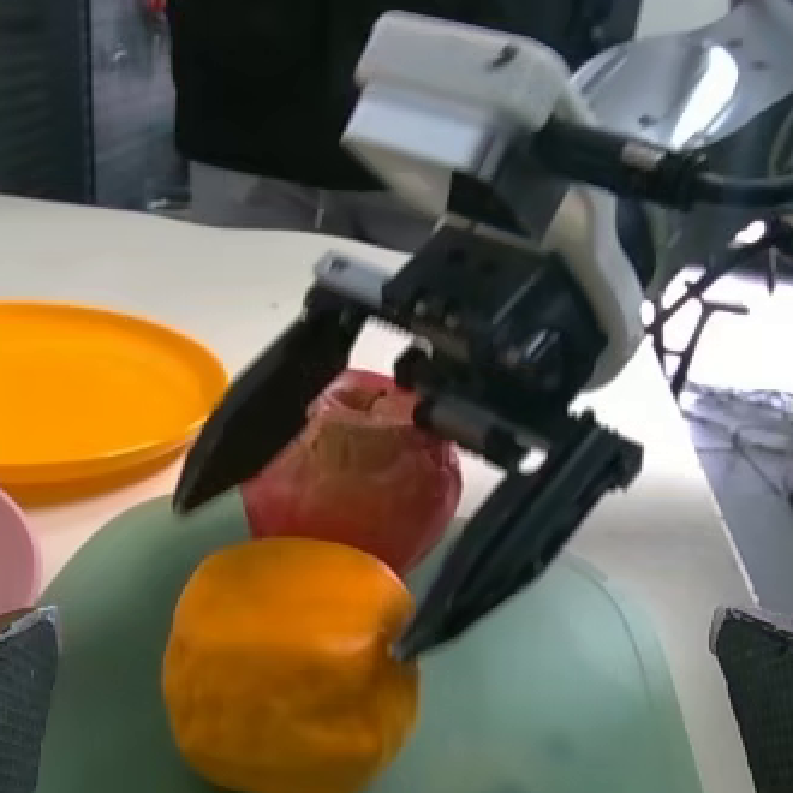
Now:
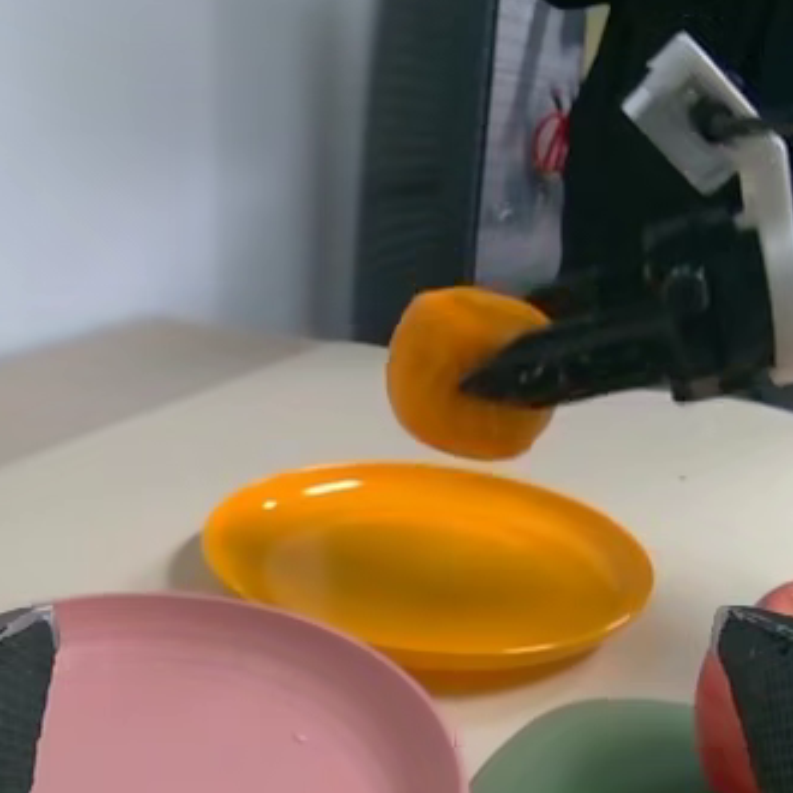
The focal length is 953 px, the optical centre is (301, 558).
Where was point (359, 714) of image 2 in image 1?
out of view
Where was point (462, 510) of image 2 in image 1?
[62, 343]
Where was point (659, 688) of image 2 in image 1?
hidden
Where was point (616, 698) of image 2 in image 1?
hidden
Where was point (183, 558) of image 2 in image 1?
out of view
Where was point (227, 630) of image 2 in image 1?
out of view
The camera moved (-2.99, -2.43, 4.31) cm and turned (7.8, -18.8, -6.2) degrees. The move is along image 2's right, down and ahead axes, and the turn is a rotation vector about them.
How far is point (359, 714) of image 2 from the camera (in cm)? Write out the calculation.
Same point in image 1: out of view, so can't triangulate
Depth ≈ 31.5 cm
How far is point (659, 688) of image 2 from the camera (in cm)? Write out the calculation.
Same point in image 1: hidden, so can't triangulate
Depth ≈ 35.6 cm
